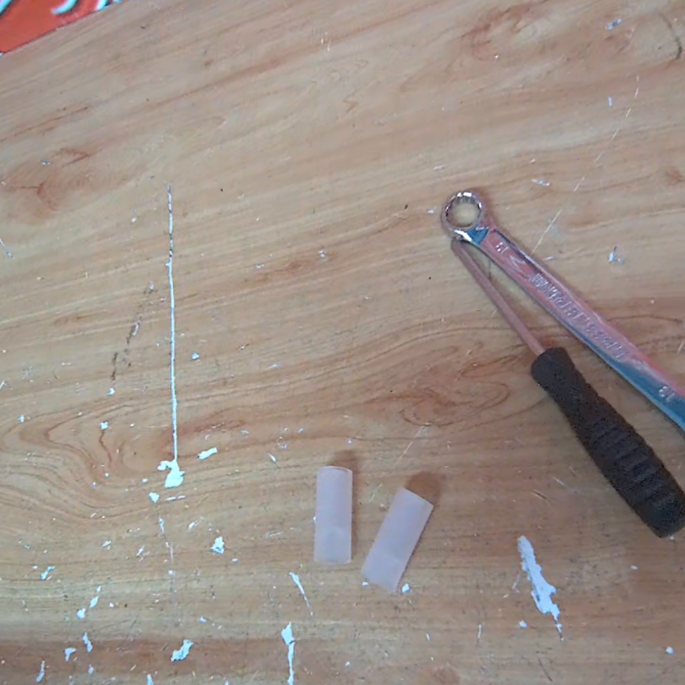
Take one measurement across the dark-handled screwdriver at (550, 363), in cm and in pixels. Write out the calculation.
Physical span ≈ 14.4 cm
Opposite edges: (455, 240), (680, 529)
Span in pixels = √((680 − 455)² + (529 − 240)²) = 366 px
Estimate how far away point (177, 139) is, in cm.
36.6
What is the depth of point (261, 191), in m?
0.32
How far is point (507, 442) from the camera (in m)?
0.23
